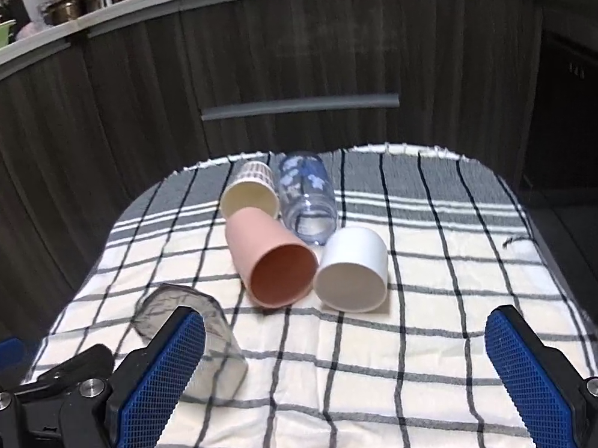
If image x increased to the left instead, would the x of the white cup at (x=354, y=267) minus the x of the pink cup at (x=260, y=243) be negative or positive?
negative
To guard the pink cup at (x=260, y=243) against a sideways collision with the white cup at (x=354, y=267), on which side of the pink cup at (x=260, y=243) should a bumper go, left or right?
right
